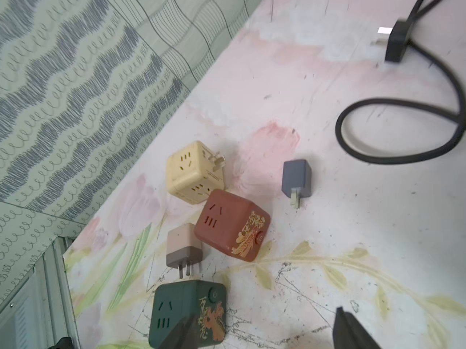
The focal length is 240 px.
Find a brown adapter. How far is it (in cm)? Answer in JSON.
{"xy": [233, 222], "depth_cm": 24.8}
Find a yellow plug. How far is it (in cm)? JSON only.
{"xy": [195, 164], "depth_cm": 30.8}
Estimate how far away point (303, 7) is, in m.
0.417
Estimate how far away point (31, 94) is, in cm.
37.2
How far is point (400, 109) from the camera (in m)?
0.274
